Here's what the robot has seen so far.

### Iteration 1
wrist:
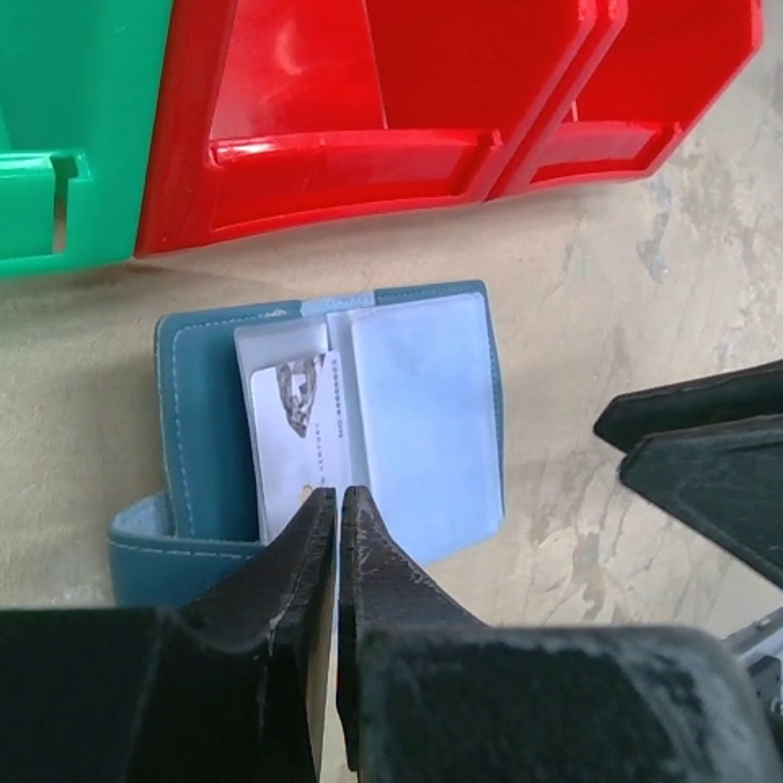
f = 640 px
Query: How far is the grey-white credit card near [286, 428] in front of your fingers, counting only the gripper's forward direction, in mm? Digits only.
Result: 34

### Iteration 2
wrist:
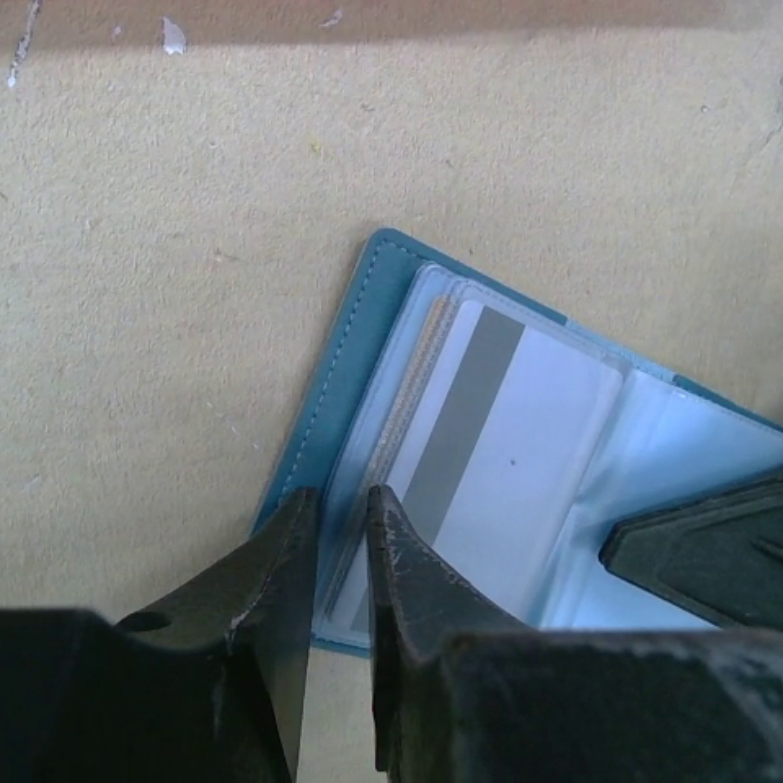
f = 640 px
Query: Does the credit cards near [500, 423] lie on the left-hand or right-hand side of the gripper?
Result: right
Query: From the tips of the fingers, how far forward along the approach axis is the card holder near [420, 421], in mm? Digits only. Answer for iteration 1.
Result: 61

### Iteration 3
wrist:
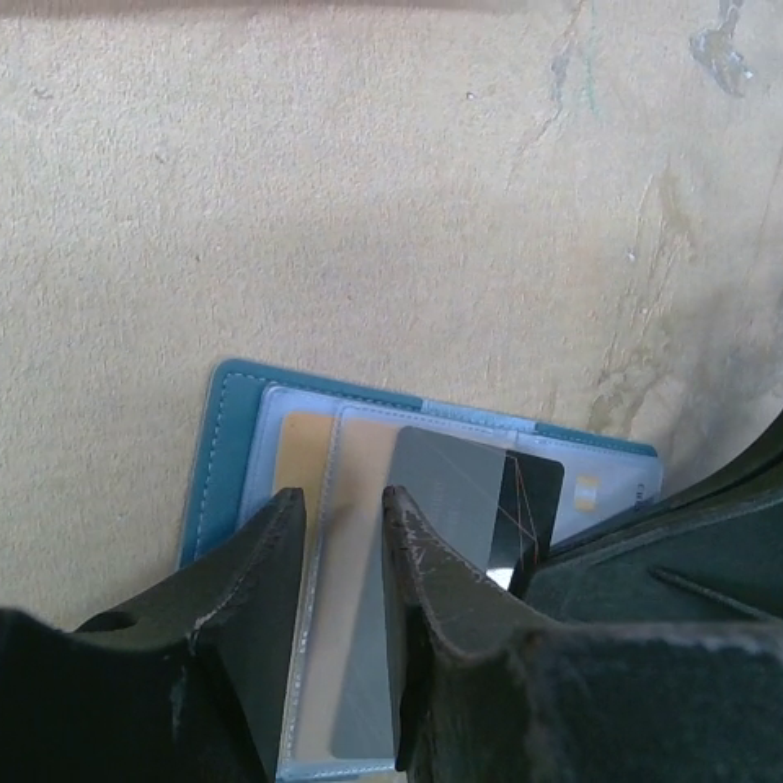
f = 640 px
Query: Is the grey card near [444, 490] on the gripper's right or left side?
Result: right

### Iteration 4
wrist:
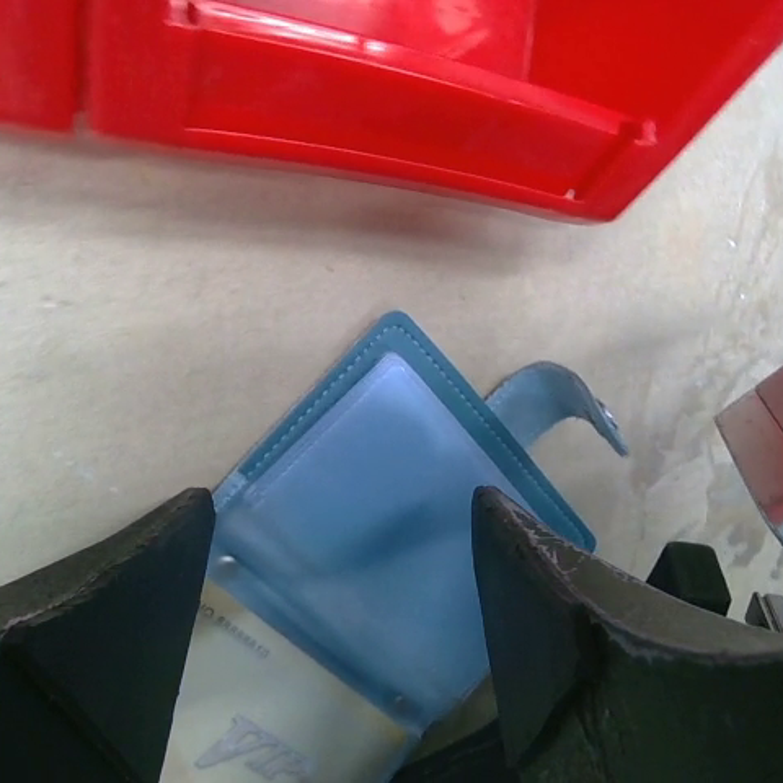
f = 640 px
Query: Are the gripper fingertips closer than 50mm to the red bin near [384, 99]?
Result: No.
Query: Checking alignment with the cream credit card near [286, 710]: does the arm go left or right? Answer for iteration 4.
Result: left
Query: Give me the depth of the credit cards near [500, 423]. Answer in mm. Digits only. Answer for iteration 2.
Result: 162
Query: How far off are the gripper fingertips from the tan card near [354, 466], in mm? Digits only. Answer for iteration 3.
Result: 14
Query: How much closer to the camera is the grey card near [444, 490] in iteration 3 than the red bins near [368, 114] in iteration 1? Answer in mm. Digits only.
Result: 43
